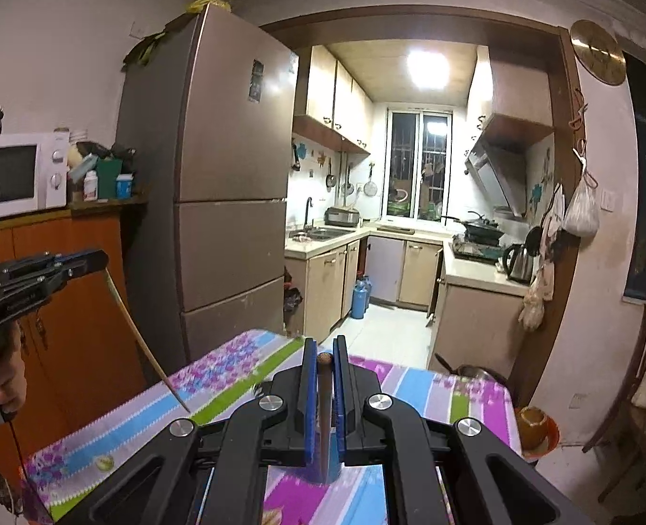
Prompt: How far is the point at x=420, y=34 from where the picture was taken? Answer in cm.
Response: 111.8 cm

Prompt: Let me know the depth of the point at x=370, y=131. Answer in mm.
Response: 3027 mm

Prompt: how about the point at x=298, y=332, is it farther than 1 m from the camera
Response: yes

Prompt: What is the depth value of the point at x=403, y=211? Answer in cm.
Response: 336.4 cm

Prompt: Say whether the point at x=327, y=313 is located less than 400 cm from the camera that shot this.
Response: yes

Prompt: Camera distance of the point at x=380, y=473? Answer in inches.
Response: 14.8 in

